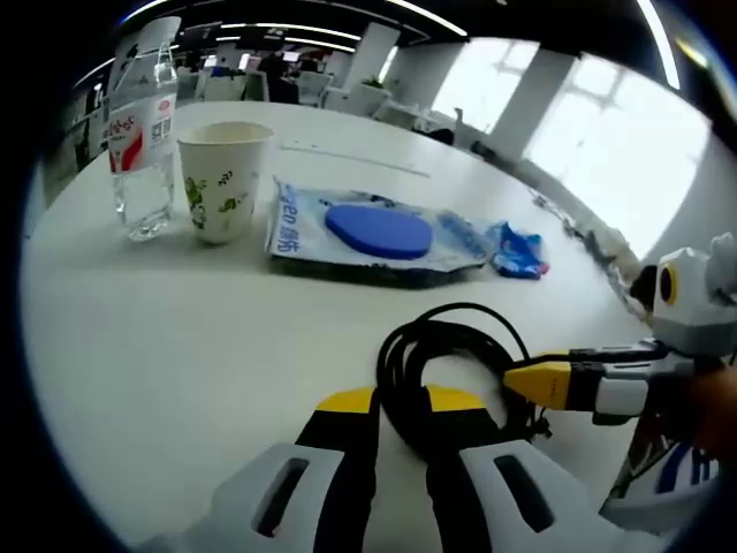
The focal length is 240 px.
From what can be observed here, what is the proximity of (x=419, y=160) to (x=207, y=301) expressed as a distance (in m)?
0.534

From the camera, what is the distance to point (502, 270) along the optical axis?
0.270m

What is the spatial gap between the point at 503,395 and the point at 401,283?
0.386ft

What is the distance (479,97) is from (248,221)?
12.418 feet

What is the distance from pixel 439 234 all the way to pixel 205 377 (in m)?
0.247

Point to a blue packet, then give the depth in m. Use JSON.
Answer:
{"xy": [521, 254], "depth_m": 0.323}

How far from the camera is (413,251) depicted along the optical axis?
21.2cm

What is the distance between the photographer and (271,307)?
13.6 centimetres

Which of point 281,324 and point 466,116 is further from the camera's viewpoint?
point 466,116

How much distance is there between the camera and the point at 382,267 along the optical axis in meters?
0.177

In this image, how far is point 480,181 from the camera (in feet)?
2.096

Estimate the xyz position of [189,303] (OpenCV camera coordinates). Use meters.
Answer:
(-0.125, 0.012, 0.111)

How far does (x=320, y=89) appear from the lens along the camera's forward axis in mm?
1997

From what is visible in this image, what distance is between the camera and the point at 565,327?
257 millimetres

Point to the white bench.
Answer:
(173,347)

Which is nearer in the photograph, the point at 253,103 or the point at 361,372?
the point at 361,372

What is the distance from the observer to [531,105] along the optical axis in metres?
1.888

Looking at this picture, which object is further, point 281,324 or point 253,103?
point 253,103

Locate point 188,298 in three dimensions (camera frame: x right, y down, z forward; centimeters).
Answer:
(-12.7, 0.9, 11.2)
